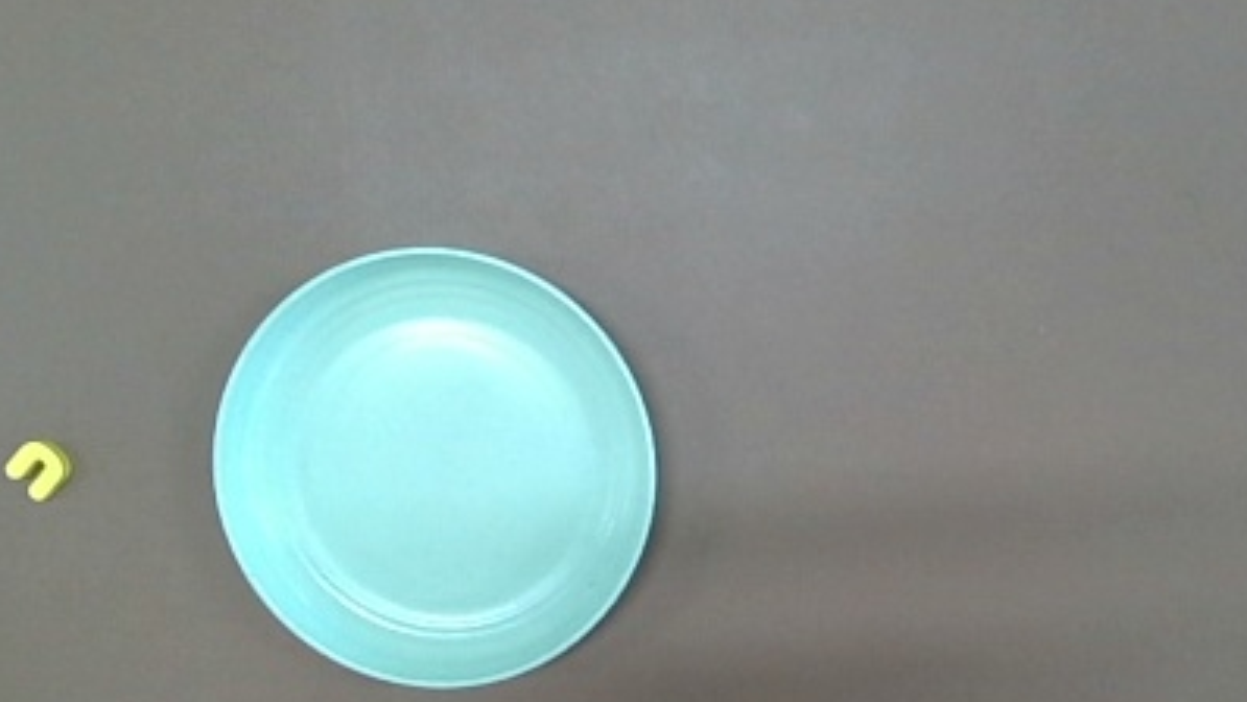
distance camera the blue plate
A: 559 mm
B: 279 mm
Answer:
A: 559 mm
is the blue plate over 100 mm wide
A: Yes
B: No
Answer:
A: Yes
